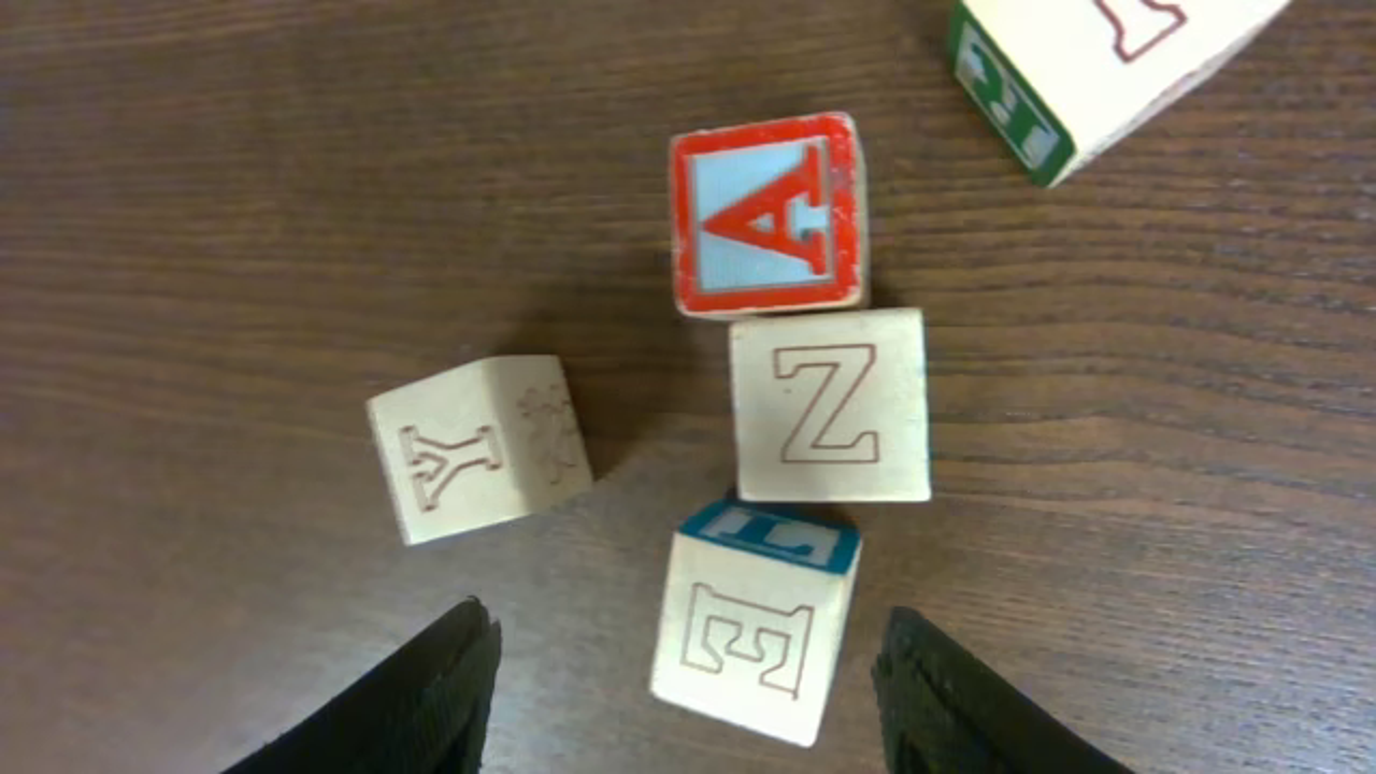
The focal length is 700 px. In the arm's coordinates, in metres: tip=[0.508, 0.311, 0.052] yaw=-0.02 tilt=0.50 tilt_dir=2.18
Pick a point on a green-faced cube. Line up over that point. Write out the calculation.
Green-faced cube: pixel (1076, 63)
Where the gripper would land: (726, 586)
Offset right in the picture ≈ 0.051 m
Offset up in the picture ≈ 0.081 m
Picture right, in the arm's axes = (cos(yaw), sin(yaw)) = (cos(-0.02), sin(-0.02)) = (1.000, -0.020)
Picture up, in the arm's axes = (-sin(yaw), cos(yaw)) = (0.020, 1.000)
Move = offset right · picture right + offset up · picture up = 0.051 · (1.000, -0.020) + 0.081 · (0.020, 1.000) = (0.053, 0.080) m
Goal = tip + move = (0.508, 0.311) + (0.053, 0.080) = (0.561, 0.391) m
Length of the move = √(0.053² + 0.080²) = 0.096 m
Lined up already (within 0.02 m)? 0.096 ≥ 0.02, so no
